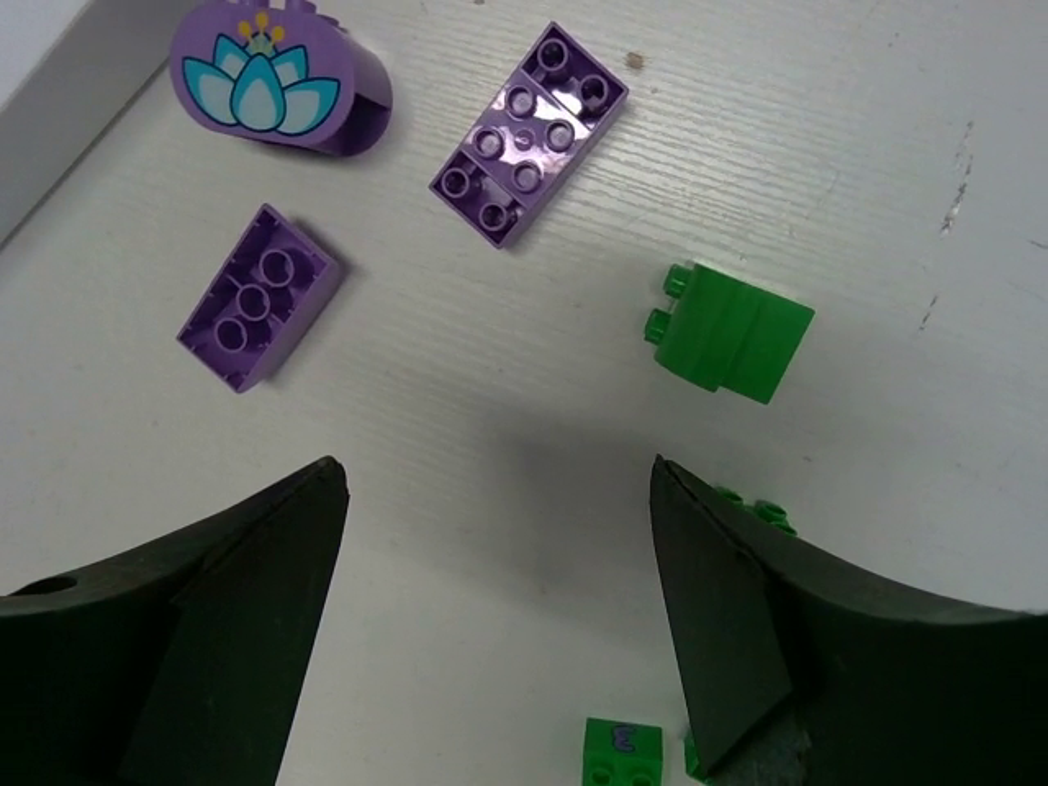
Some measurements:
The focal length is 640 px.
Choose true or false: the green lego at (x=732, y=334) is to the left of the purple eight-stud brick at (x=562, y=99).
A: false B: true
A
The gripper is over the purple eight-stud brick at (x=562, y=99) and must go to the green lego at (x=732, y=334). Which way across the image should it move, right or left?
A: left B: right
B
